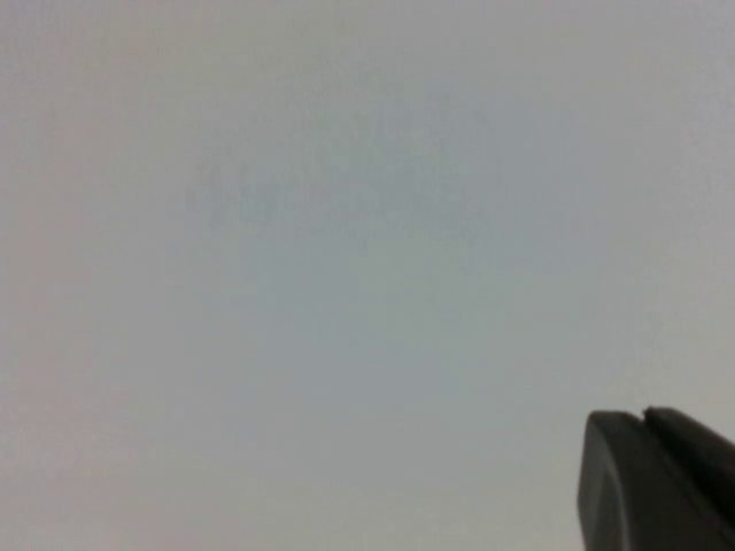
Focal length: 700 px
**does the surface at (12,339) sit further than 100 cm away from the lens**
No.

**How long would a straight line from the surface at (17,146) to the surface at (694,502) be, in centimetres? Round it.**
54 cm.

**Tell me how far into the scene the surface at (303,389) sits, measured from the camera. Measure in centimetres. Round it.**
55 cm.

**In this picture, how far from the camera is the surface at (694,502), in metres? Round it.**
0.08 m.

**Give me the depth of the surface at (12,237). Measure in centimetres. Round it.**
54 cm.

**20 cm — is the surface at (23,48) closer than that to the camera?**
No.

